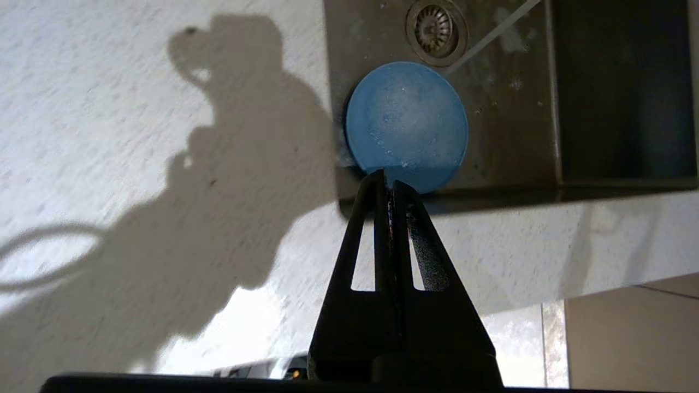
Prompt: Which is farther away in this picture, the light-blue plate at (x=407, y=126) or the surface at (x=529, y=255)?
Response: Probably the light-blue plate at (x=407, y=126).

